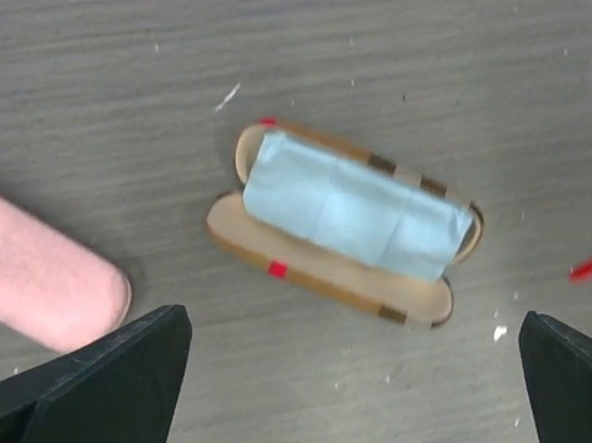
Is the light blue wiping cloth seen at [307, 190] left or right of the robot hand?
Left
Quick one: is the brown case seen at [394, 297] leftward of the tool tip?
Nope
Advance the TCP 300 millimetres along its approach direction: would it remain short of the light blue wiping cloth seen at [307, 190]?
Nope
In gripper-forward terms, how far away is the brown case from the tips? A rough figure will do.
116 millimetres
